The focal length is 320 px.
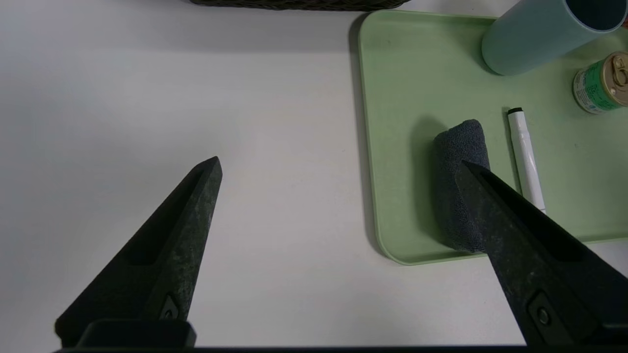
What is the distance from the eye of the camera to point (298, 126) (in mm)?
314

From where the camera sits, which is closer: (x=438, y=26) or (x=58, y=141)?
(x=58, y=141)

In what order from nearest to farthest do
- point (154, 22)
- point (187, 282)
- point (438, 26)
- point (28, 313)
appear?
1. point (187, 282)
2. point (28, 313)
3. point (154, 22)
4. point (438, 26)

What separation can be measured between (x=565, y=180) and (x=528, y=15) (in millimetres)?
197

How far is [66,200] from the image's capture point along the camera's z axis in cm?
26.4

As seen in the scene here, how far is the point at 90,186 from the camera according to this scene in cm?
26.9

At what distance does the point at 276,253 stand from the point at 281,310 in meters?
0.05

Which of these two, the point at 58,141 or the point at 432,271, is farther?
the point at 432,271

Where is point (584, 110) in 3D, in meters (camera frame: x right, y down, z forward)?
(0.336, -0.085, 0.387)

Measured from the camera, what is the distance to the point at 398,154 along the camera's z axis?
0.33 metres

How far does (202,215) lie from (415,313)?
28.0cm

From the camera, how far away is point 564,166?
0.37 meters

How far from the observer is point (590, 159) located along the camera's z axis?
382 mm

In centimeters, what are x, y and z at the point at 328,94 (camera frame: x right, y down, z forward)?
(1.6, -8.6, 32.5)

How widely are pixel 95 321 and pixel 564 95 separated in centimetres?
49.9

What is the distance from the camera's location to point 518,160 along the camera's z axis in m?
0.35

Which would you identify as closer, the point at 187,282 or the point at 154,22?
the point at 187,282

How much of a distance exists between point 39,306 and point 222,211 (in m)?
0.16

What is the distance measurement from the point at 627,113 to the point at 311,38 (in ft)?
1.37

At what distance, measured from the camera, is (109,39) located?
0.29 meters

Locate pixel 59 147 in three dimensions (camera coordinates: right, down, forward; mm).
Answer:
(-218, -27, 268)

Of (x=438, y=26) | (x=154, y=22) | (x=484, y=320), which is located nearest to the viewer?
(x=154, y=22)

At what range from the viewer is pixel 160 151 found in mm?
284
